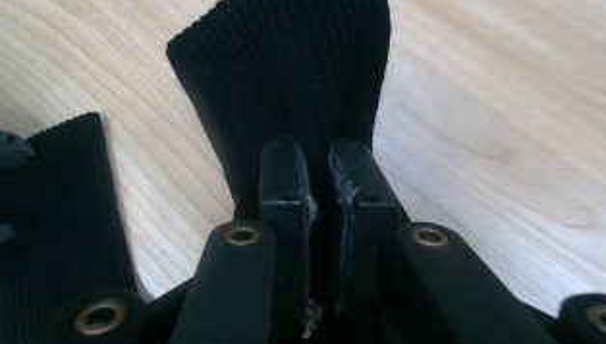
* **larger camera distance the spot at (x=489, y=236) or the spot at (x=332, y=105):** The spot at (x=489, y=236).
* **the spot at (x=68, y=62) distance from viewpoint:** 220 mm.
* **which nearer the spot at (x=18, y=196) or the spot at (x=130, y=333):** The spot at (x=130, y=333).
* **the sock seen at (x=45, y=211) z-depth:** 190 mm.
